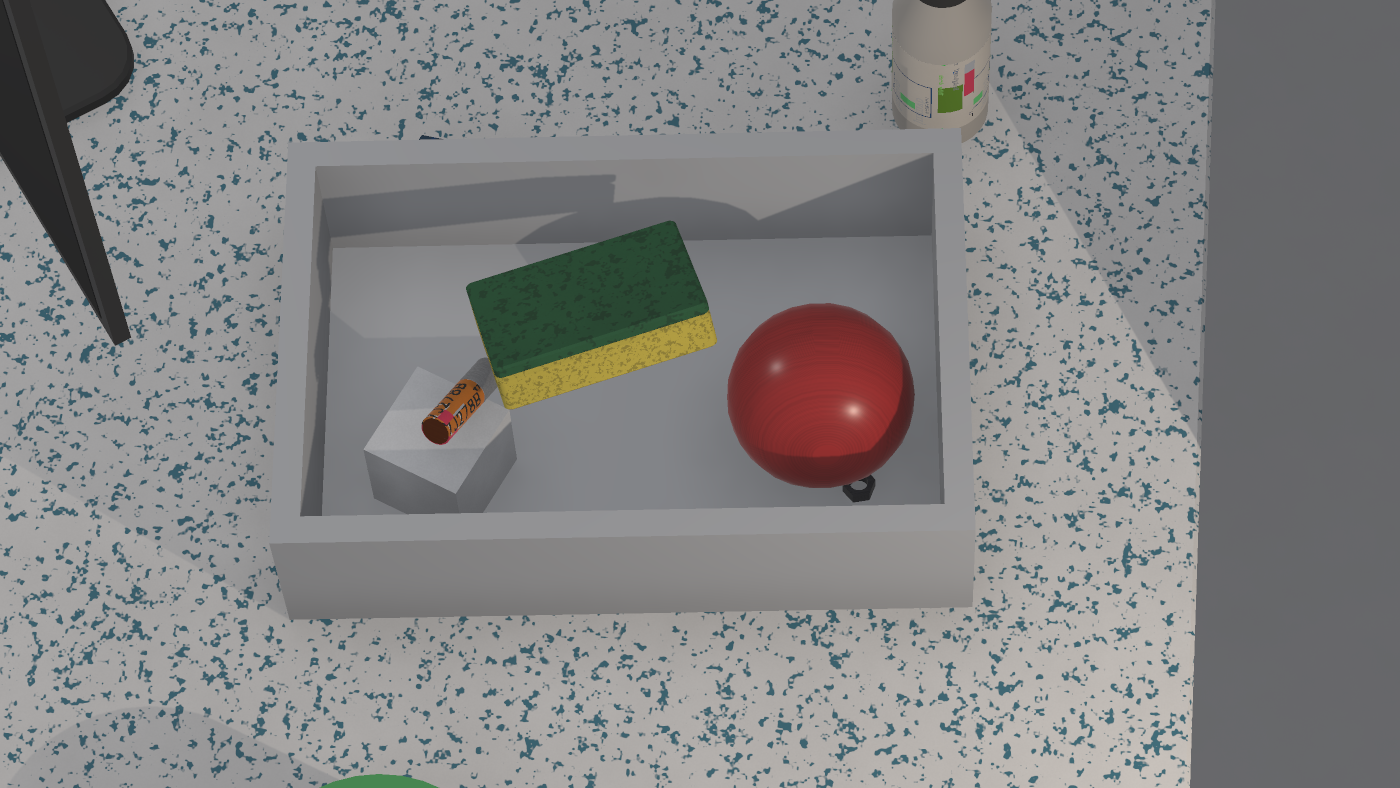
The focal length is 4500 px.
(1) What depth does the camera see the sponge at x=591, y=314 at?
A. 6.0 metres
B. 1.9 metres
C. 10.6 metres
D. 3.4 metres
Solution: B
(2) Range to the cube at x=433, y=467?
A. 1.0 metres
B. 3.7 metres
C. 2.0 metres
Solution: C
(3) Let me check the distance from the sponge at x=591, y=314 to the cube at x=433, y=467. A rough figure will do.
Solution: 0.1 metres.
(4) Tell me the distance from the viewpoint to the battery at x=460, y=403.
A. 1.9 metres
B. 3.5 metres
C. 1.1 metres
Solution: A
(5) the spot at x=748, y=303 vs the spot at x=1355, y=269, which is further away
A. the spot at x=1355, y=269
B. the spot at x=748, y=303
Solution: A
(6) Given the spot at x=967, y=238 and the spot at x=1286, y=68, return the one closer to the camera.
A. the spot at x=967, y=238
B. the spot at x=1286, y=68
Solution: A
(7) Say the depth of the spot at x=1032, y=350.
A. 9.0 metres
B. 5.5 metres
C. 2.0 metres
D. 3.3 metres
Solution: C
